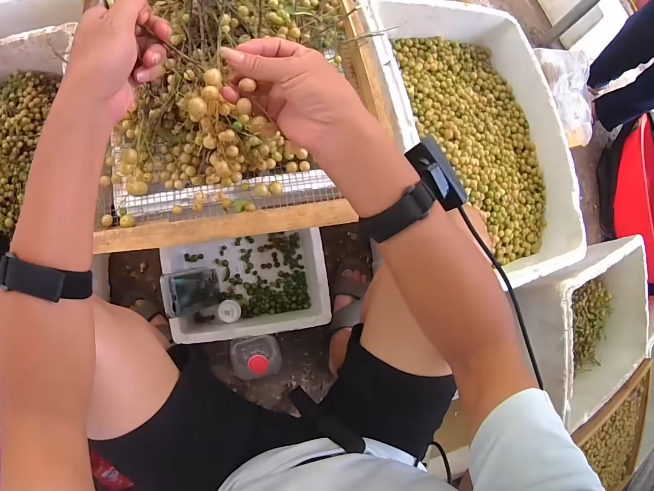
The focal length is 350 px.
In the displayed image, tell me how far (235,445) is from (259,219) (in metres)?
0.294

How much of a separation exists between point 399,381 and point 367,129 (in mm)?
373

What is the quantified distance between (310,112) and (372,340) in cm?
28.2

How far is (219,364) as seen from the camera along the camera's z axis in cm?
72.8

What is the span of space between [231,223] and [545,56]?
2.765ft

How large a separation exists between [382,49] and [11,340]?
25.70 inches

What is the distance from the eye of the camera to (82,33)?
0.577ft

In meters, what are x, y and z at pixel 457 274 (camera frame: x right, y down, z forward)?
(0.110, 0.026, 0.279)

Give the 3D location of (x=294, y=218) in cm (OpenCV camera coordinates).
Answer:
(-4.1, -3.4, 45.1)

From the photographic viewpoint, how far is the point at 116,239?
0.393m

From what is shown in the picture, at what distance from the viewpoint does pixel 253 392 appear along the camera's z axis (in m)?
0.737

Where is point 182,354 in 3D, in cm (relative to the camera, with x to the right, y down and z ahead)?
(-16.7, 13.6, 38.6)

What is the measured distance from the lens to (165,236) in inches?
16.13

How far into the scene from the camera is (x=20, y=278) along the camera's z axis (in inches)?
6.38

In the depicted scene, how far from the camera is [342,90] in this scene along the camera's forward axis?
0.256m

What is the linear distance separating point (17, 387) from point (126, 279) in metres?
0.580

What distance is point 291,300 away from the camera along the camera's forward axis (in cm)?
74.4

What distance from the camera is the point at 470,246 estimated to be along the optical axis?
0.288 m
